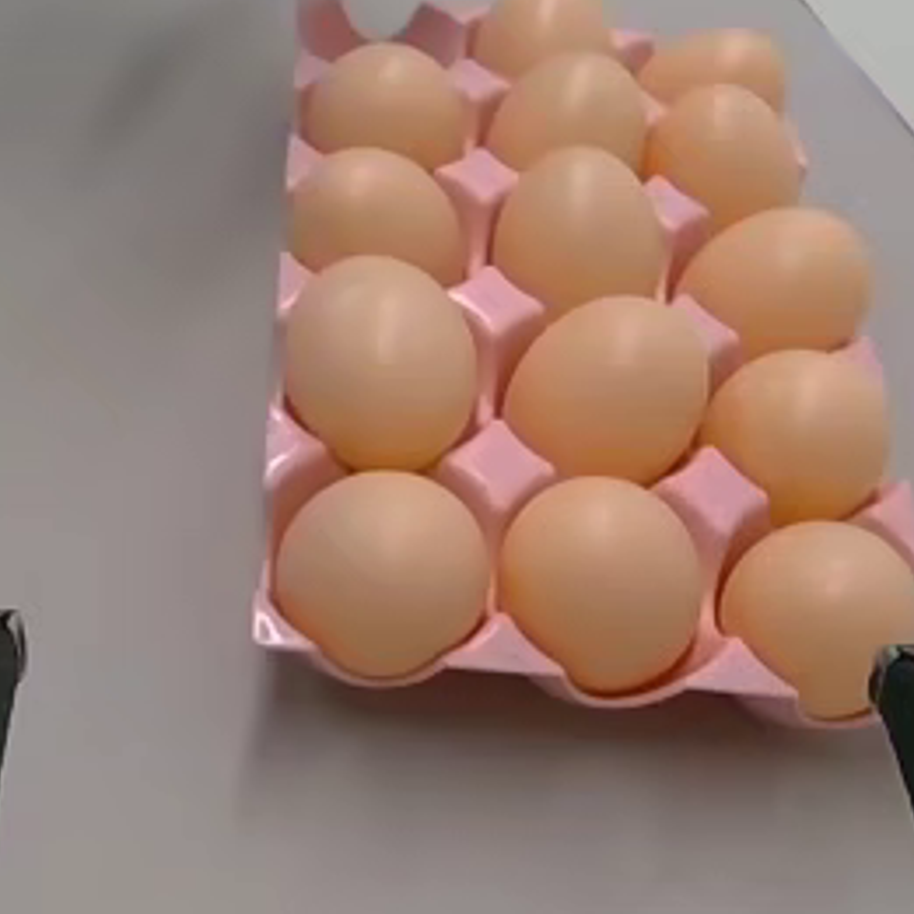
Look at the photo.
**Question:** Would the light orange-tan egg at (600, 579) go between two walls 0.6 in apart? Yes or no?
**Answer:** No.

**Question:** Taking depth into account, what's the distance between the light orange-tan egg at (600, 579) and the tan egg at (817, 597)? Tell me briefly.
**Answer:** Just about 1.7 in.

